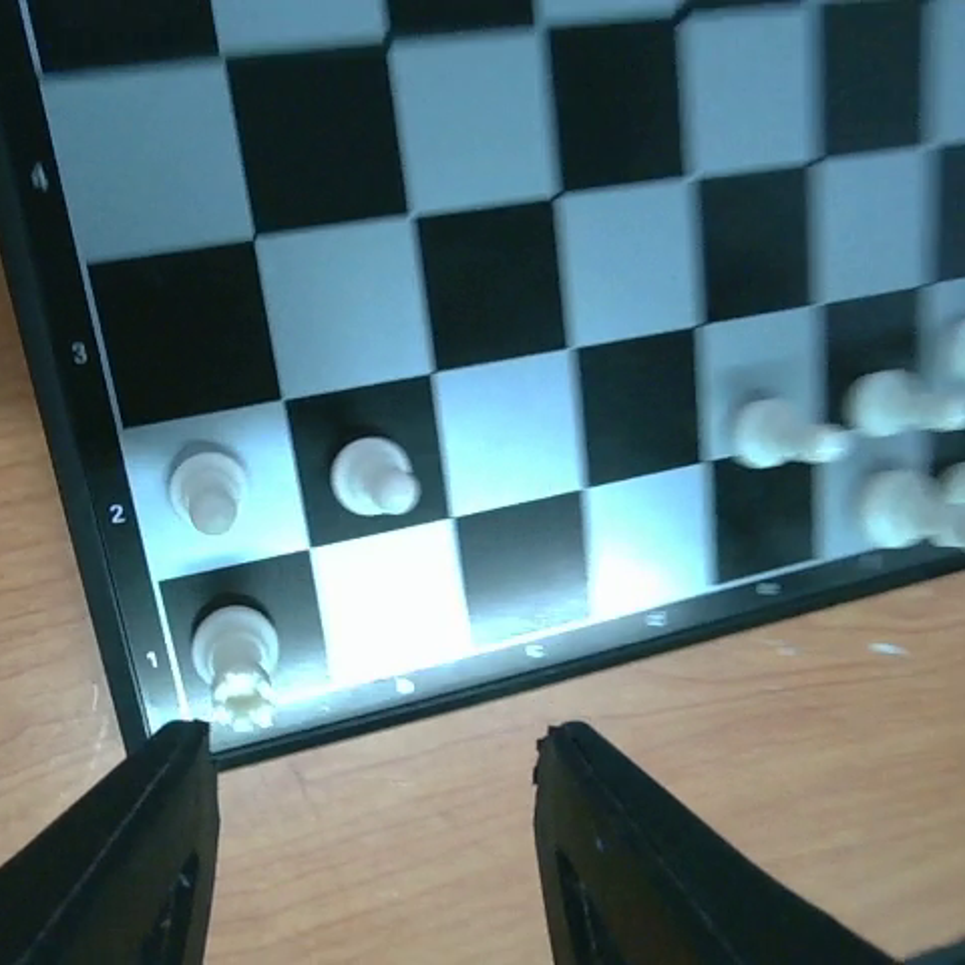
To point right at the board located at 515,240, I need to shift 2.8 centimetres to the right and 4.9 centimetres up.
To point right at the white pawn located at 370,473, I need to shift 0.2 centimetres to the left and 0.7 centimetres up.
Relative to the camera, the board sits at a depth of 16.2 centimetres.
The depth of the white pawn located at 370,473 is 15.8 centimetres.
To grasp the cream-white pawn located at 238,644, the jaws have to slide left.
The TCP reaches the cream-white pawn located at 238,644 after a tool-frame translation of 2.8 centimetres to the left, 2.4 centimetres down and 5.9 centimetres forward.
